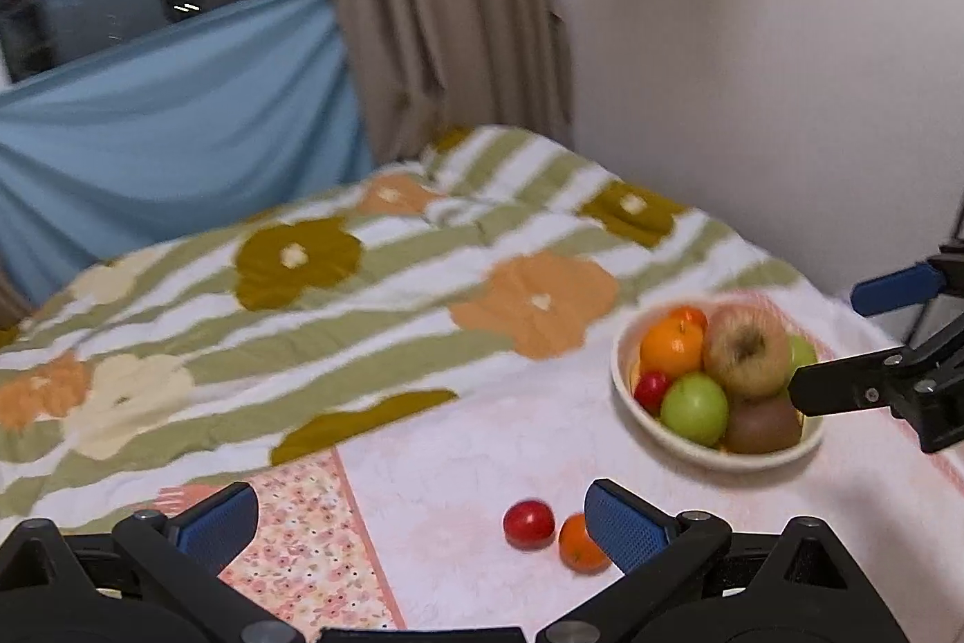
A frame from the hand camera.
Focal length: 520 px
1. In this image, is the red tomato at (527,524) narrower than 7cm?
yes
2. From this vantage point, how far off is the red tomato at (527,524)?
31.1cm
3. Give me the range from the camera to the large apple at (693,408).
31.9cm
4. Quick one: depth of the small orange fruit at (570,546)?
29.1cm
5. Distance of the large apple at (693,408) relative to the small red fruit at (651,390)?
4.3cm
